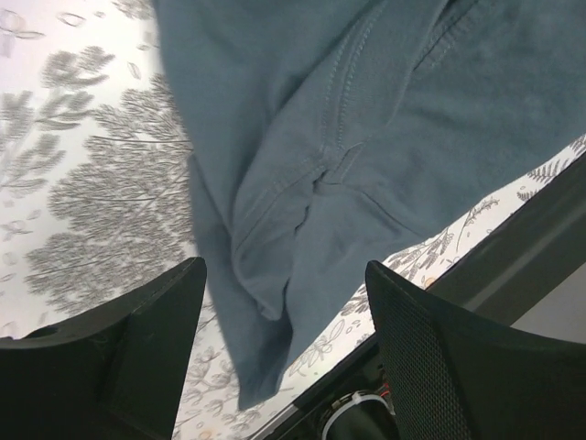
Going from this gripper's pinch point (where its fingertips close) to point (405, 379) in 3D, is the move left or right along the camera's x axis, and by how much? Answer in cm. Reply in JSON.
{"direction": "right", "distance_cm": 3.4}

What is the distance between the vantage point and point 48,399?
0.056m

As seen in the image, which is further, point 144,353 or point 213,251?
point 213,251

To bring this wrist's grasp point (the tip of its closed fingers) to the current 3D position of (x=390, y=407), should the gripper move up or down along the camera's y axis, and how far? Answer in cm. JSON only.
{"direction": "down", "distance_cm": 3.9}

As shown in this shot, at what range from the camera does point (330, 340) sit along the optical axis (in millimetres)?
291

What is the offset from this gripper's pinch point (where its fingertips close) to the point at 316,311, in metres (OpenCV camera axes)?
(0.022, 0.042, 0.094)

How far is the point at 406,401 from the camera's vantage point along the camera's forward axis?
9.7 centimetres

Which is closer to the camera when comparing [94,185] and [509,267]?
[94,185]

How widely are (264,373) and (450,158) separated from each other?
0.189m

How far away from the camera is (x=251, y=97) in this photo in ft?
0.609

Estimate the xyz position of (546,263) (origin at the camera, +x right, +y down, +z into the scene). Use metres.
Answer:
(0.249, 0.038, 0.339)

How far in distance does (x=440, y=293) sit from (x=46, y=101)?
1.015ft

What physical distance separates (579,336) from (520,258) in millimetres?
186

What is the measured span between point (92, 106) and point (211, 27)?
0.070m

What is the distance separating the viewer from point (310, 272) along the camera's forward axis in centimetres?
23.6

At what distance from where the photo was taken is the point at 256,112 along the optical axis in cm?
18.5

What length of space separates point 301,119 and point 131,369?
0.391 feet

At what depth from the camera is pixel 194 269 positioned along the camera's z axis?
0.133 meters

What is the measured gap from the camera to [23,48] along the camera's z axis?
159mm

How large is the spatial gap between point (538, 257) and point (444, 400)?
0.329 metres

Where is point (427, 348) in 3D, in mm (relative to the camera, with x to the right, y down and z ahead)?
(33, 29, 82)

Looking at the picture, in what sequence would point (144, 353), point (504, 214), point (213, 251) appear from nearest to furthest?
point (144, 353), point (213, 251), point (504, 214)

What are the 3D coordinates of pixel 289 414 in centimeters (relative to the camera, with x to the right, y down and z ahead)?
(0.4, 16.9, 31.6)

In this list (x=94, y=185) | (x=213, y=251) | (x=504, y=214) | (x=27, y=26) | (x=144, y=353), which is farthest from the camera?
(x=504, y=214)

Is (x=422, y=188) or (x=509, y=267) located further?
(x=509, y=267)

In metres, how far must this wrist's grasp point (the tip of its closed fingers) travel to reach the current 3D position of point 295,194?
0.059

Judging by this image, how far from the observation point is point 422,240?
0.796ft
